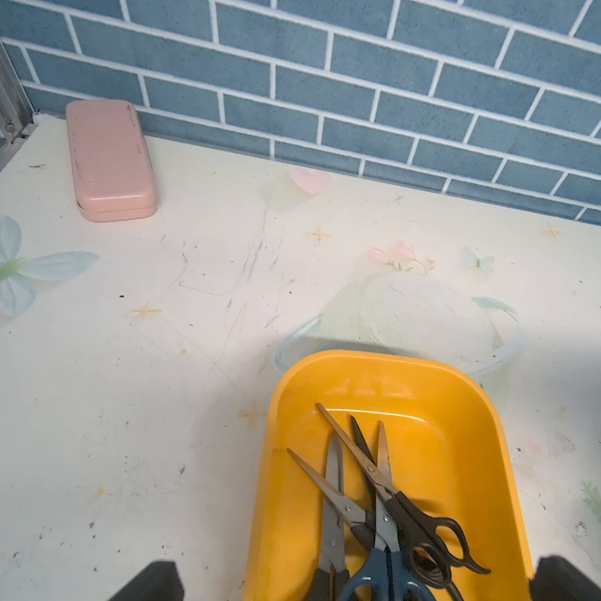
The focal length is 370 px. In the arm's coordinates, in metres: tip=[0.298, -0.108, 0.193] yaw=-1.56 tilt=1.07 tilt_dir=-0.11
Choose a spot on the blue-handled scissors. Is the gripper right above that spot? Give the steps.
Blue-handled scissors: at (384, 574)
Where the gripper would land: (294, 593)
Error right in the image ≈ 0.051 m
Error up in the image ≈ 0.008 m
Image right, in the arm's axes = (cos(yaw), sin(yaw)) = (cos(-1.56), sin(-1.56)) = (0.011, -1.000)
Image up, in the arm's axes = (-sin(yaw), cos(yaw)) = (1.000, 0.011)
Move = error right · image right + error up · image up = 0.051 · (0.011, -1.000) + 0.008 · (1.000, 0.011) = (0.009, -0.051) m
New position = tip + move = (0.298, -0.108) + (0.009, -0.051) = (0.307, -0.159) m
Distance to move = √(0.009² + (-0.051)²) = 0.052 m
Lined up (within 0.02 m)? 0.052 ≥ 0.02, so no
